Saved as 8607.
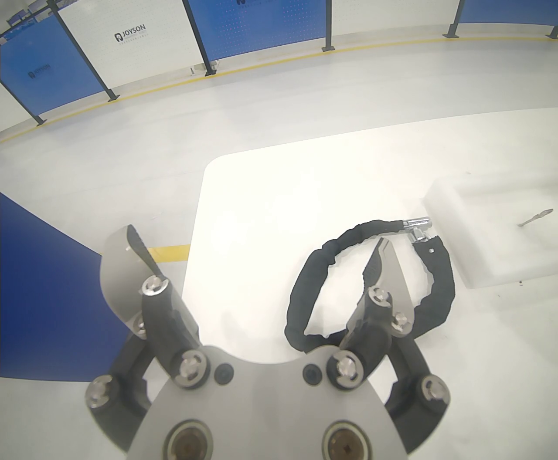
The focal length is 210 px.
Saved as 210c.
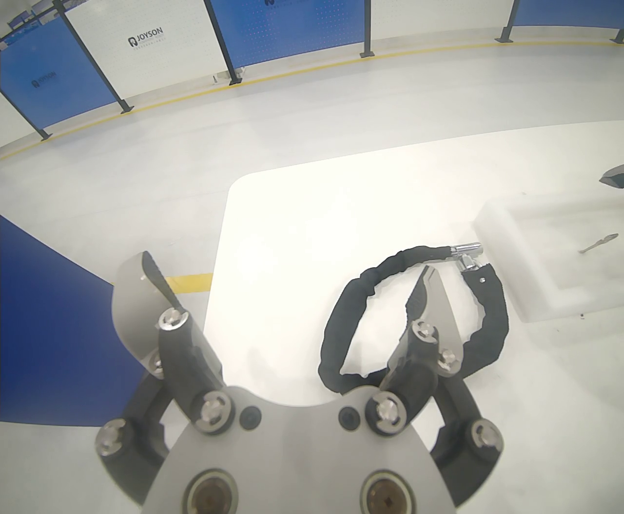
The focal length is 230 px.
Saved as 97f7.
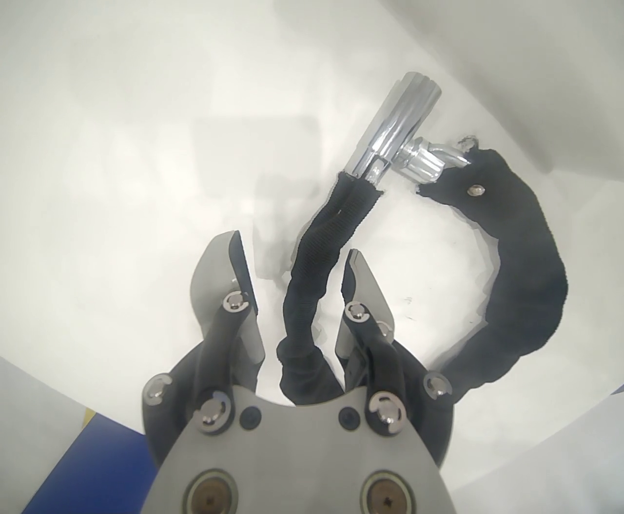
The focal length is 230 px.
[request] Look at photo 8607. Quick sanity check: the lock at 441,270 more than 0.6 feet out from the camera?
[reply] Yes.
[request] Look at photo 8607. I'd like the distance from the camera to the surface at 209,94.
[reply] 7.3 feet.
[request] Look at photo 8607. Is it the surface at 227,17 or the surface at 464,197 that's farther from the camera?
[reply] The surface at 227,17.
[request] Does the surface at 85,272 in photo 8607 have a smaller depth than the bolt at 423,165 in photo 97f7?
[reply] No.
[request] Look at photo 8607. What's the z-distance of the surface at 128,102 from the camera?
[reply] 8.4 feet.
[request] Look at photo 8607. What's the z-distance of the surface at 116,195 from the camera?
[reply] 5.2 feet.
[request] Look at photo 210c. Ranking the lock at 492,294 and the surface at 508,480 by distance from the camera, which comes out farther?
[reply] The lock at 492,294.
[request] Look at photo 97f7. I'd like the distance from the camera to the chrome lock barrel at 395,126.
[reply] 0.3 feet.
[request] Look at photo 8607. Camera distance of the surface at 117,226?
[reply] 4.6 feet.
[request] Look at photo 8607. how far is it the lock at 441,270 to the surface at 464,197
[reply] 0.5 feet.
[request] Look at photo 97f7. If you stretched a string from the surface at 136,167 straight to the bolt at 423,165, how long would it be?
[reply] 0.5 feet.
